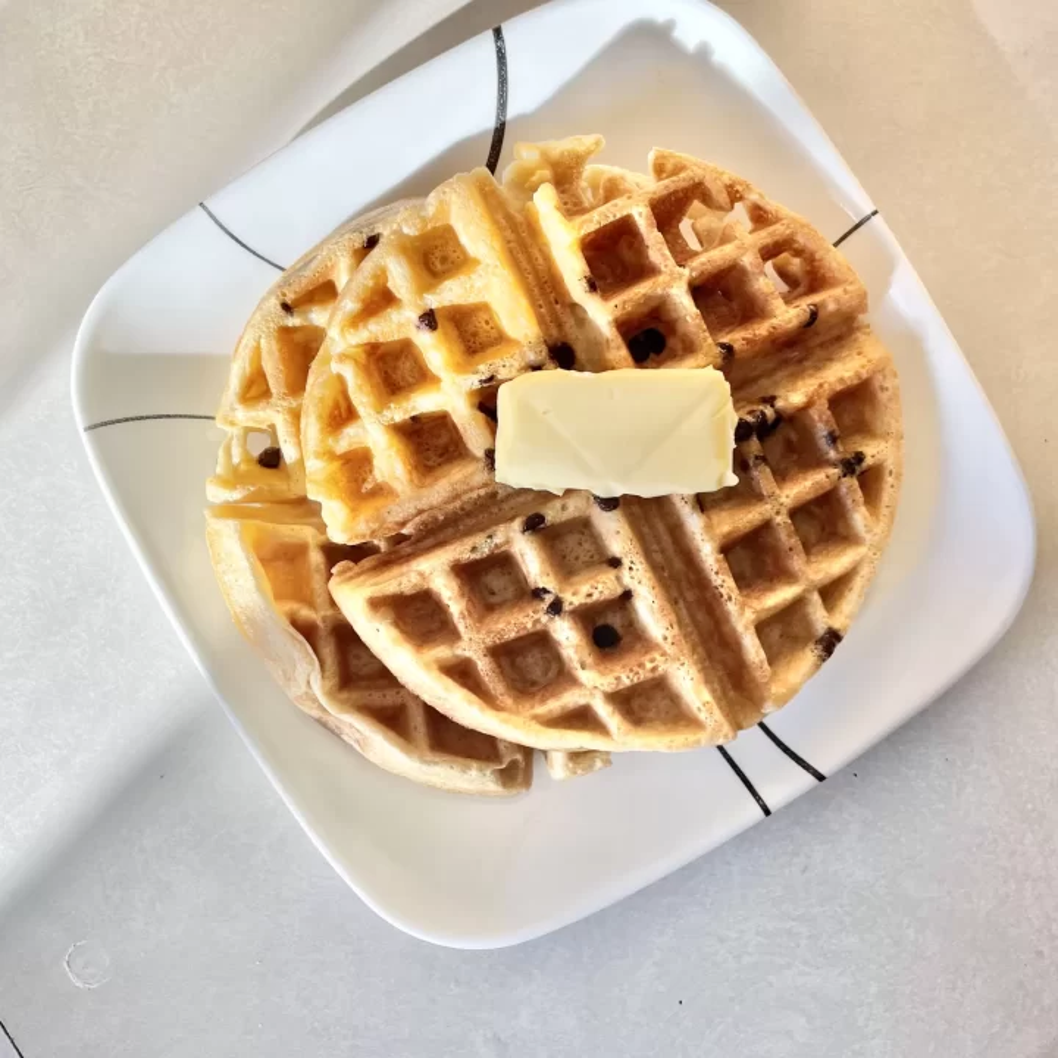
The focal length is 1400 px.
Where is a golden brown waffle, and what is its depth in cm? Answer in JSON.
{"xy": [300, 547], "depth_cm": 44.5}
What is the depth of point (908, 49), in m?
0.49
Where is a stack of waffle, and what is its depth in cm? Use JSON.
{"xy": [537, 572], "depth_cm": 40.6}
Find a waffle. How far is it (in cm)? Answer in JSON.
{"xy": [661, 562], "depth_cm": 41.8}
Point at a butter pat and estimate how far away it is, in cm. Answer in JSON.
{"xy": [616, 432], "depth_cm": 38.4}
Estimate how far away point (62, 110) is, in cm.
49.7
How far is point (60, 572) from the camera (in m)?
0.51
